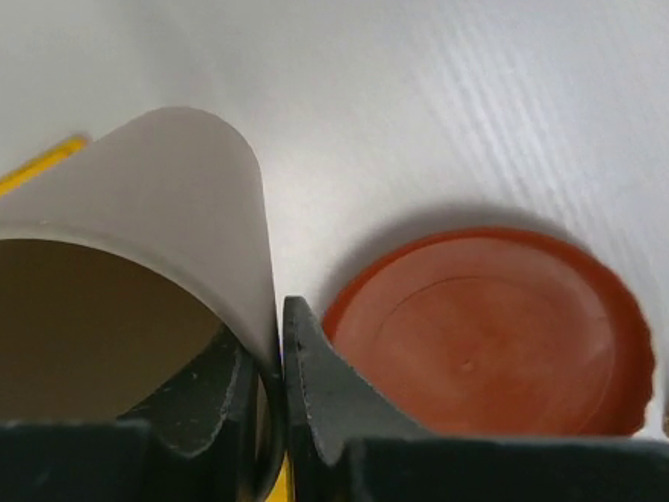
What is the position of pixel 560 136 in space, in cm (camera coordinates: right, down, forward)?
(10.6, -5.4, 28.6)

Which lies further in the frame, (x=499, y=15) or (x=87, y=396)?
(x=499, y=15)

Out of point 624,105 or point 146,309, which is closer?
point 146,309

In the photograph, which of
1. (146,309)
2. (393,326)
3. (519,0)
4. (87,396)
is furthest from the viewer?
(393,326)

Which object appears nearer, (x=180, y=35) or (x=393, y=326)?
(x=180, y=35)

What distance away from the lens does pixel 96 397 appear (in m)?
0.15

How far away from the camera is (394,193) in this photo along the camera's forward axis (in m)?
0.30

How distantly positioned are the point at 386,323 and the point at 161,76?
0.556 feet

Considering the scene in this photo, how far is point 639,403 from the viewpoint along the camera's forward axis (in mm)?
325

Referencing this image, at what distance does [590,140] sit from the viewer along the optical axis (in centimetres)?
28.7

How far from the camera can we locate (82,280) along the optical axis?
0.17 metres

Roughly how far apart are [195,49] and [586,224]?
20.7cm

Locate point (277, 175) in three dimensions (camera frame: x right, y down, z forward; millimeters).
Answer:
(-28, -37, 292)

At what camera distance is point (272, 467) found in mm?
103

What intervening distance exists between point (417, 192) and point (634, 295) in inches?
4.82

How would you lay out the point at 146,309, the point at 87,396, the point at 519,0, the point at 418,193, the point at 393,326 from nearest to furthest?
the point at 87,396 → the point at 146,309 → the point at 519,0 → the point at 418,193 → the point at 393,326

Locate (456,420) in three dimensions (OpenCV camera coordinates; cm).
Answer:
(6.8, 9.4, 34.3)

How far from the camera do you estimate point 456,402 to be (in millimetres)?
339

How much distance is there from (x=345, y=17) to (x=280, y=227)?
10.5cm

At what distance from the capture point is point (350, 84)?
277 millimetres

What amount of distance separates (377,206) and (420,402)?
0.382 feet

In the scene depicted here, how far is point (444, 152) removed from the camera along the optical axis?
0.29 m

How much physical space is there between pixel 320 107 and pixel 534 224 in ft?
0.40
